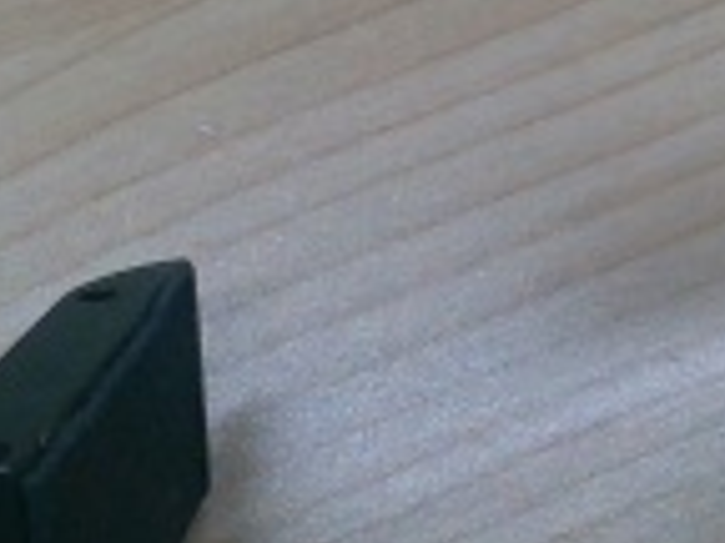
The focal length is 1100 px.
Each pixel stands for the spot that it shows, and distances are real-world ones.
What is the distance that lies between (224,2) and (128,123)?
2.1cm

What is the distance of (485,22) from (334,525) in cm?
6.4

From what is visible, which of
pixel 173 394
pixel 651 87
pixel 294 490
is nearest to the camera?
pixel 173 394

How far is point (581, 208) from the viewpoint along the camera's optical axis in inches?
4.72

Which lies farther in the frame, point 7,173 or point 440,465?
point 7,173

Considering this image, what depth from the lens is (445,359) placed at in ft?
0.37

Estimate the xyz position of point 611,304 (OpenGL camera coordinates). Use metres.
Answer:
(0.027, -0.003, -0.114)

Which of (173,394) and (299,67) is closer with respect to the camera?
(173,394)

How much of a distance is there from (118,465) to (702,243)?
6.9 cm

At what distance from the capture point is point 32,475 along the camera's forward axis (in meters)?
0.06

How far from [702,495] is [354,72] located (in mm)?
63

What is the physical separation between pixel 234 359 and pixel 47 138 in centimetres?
3.7

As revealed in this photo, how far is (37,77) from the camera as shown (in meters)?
0.13

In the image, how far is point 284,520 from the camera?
0.11 m

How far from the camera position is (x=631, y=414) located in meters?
0.11

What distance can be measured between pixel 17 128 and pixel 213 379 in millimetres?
41

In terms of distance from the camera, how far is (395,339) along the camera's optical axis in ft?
0.37

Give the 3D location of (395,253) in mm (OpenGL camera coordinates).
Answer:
(4, 2, -119)

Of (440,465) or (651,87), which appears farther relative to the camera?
(651,87)

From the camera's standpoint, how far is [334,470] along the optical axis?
108mm

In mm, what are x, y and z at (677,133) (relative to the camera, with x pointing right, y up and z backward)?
(36, 16, -124)

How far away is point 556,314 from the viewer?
114 millimetres

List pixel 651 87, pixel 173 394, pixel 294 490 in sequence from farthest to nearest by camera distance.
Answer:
1. pixel 651 87
2. pixel 294 490
3. pixel 173 394
